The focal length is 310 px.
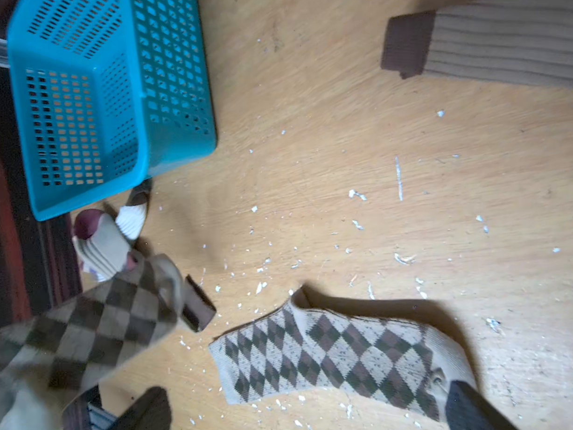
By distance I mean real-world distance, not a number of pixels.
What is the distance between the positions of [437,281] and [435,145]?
0.298ft

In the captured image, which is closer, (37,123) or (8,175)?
(37,123)

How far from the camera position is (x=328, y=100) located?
0.885ft

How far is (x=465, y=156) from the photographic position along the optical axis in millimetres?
207

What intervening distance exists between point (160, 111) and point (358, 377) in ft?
0.910

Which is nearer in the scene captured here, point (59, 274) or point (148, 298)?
point (148, 298)

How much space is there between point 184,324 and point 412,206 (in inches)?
13.64

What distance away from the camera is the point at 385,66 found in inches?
8.23

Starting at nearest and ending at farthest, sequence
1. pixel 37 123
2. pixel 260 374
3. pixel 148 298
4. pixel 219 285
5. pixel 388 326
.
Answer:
pixel 388 326 < pixel 148 298 < pixel 260 374 < pixel 219 285 < pixel 37 123

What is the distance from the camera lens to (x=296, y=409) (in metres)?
0.323

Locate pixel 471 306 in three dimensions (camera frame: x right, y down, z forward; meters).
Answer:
(0.129, 0.059, 0.211)

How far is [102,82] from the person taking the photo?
1.703 ft

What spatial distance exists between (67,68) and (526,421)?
675 millimetres

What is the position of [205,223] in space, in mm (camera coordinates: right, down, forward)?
(-98, 10, 390)

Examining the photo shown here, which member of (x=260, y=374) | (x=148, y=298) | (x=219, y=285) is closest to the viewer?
(x=148, y=298)

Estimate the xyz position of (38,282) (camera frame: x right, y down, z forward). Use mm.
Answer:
(-519, 133, 676)

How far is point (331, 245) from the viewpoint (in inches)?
10.99

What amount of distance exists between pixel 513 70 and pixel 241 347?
1.119ft

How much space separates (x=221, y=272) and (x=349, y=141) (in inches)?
8.41

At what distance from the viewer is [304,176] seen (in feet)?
0.953

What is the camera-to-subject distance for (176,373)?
464 mm

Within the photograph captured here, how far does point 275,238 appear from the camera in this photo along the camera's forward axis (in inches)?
12.62

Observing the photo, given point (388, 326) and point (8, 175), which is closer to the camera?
point (388, 326)
